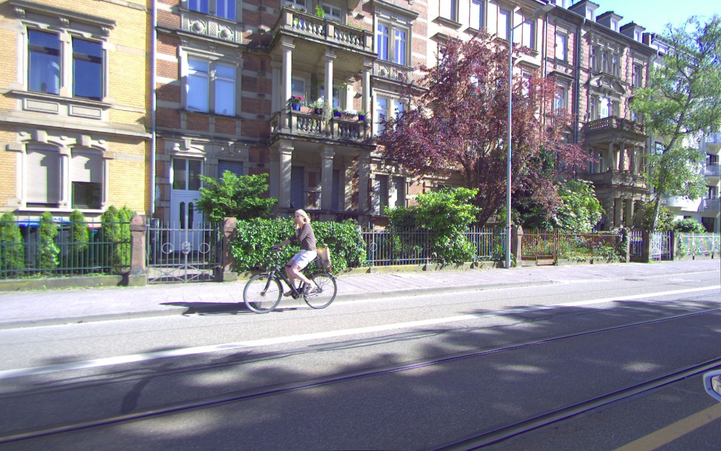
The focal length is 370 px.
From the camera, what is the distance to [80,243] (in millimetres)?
8020

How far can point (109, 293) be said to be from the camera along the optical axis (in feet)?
25.1

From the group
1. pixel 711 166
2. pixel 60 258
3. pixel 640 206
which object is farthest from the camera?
pixel 711 166

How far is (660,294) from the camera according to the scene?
29.5 ft

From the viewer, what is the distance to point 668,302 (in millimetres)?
7945

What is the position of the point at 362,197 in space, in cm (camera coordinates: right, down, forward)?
(-5, -126, 1568)

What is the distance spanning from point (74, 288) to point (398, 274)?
25.4 ft

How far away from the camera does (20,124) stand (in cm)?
1191

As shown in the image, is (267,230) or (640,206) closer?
(267,230)

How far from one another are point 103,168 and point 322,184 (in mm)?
7722

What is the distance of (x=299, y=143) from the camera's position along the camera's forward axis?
593 inches

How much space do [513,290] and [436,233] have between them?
366cm

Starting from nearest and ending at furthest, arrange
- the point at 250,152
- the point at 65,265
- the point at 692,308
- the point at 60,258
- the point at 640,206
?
the point at 692,308
the point at 65,265
the point at 60,258
the point at 250,152
the point at 640,206

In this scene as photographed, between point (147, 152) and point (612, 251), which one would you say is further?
point (612, 251)

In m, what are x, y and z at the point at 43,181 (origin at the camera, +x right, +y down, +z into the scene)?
(-10.73, -1.50, 12.42)

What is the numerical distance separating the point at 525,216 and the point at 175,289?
19.0 metres

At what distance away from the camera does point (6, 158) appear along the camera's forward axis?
11.8 metres

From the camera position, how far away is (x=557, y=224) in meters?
18.8

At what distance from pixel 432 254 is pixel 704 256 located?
19335mm

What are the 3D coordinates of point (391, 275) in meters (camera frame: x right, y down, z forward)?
(0.81, 1.31, 10.71)

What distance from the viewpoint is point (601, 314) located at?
6.79 m

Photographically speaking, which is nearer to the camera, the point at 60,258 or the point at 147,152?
the point at 60,258

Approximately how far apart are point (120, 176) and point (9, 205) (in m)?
3.19
